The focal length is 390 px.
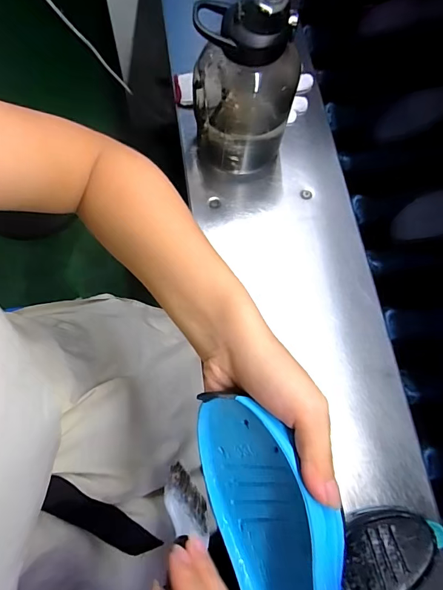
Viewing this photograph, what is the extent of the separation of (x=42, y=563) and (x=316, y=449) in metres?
0.29

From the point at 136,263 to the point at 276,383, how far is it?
139 mm

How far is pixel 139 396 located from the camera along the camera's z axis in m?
0.41

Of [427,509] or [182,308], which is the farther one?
[427,509]

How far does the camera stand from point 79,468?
330mm

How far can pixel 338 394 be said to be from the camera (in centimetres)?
49.5

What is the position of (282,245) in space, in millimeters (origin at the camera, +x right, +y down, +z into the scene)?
(82, -67, 574)

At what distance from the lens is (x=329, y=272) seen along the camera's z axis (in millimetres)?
565

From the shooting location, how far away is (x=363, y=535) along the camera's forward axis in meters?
0.44

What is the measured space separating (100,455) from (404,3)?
872mm

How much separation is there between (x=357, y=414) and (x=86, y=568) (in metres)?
0.35

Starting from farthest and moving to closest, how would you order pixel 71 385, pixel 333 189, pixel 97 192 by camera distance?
pixel 333 189 → pixel 71 385 → pixel 97 192

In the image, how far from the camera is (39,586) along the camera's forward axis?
0.34 metres

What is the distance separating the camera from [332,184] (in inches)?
24.12

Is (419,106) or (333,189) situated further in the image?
(419,106)

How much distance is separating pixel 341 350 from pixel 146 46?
83.1 centimetres

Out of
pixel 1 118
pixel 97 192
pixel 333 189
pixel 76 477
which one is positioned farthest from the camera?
pixel 333 189

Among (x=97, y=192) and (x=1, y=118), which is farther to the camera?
(x=97, y=192)

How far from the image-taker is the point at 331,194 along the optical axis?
1.986 feet

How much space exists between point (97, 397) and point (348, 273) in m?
0.38

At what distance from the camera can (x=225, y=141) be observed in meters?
0.59

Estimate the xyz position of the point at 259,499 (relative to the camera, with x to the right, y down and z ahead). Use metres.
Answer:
(0.023, 0.135, 0.254)

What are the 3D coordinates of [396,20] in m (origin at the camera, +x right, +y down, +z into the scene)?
(0.292, -0.468, 0.733)
